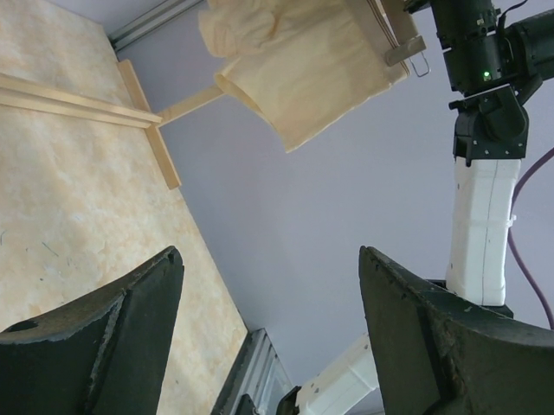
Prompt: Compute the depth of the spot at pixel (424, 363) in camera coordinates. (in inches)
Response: 3.4 in

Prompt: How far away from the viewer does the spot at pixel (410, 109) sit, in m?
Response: 0.747 m

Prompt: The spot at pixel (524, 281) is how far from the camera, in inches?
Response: 30.3 in

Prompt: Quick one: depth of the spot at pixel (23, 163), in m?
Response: 0.430 m

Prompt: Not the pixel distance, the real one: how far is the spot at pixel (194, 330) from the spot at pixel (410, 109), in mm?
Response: 585 mm

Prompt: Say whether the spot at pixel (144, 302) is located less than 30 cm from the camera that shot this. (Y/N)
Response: Y

